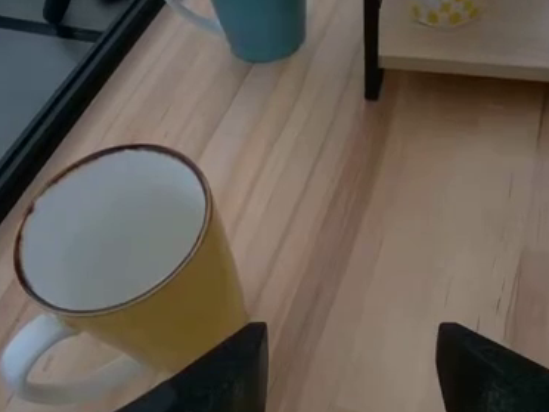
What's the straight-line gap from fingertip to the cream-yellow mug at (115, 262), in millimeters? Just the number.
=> 144
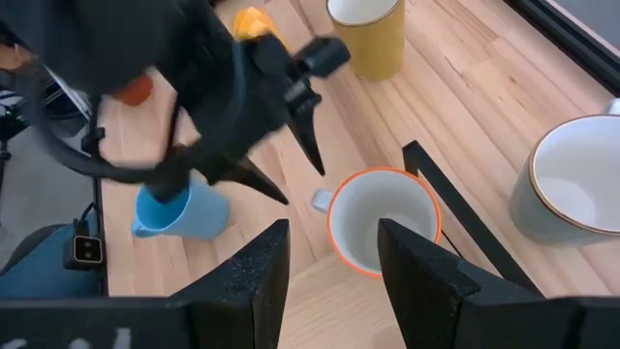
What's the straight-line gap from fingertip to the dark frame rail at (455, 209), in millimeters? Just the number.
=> 122
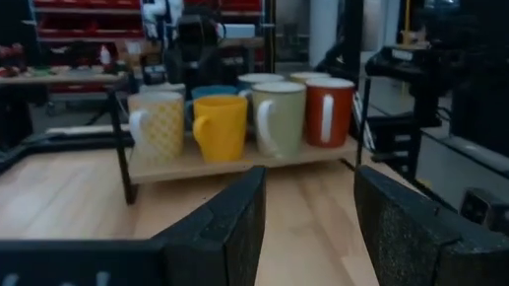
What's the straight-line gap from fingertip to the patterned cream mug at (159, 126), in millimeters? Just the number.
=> 448
